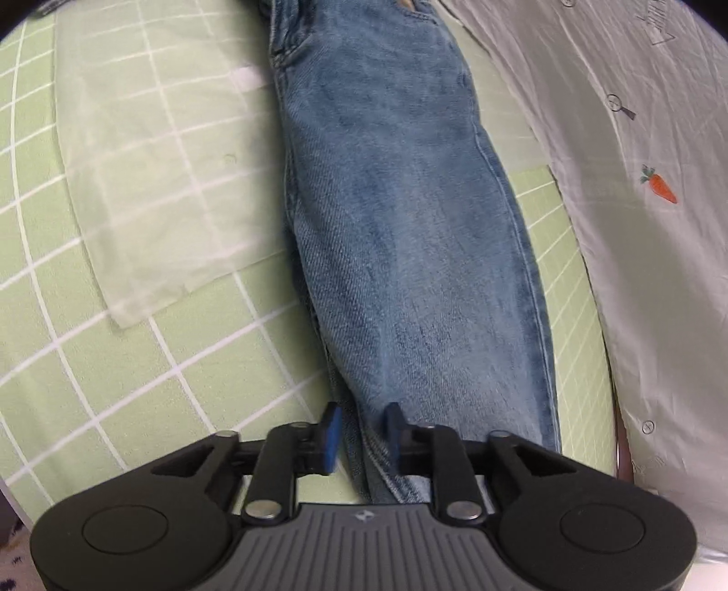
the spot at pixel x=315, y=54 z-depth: 14 cm.
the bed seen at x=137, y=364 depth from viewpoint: 12 cm.
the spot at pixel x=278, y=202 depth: 17 cm.
